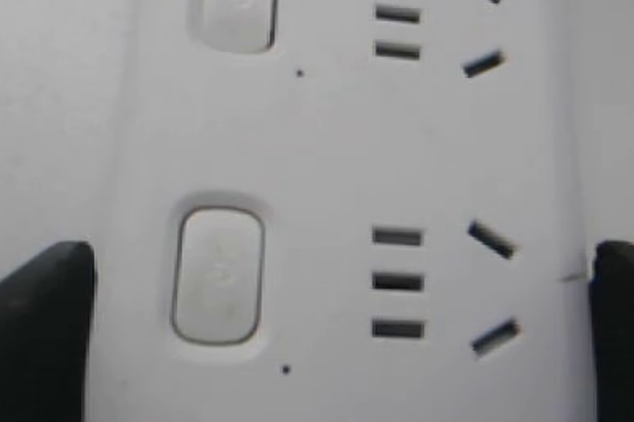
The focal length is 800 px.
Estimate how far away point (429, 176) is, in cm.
11.8
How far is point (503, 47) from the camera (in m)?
0.13
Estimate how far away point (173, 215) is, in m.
0.11
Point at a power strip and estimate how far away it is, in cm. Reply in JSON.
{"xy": [338, 354], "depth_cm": 10.8}
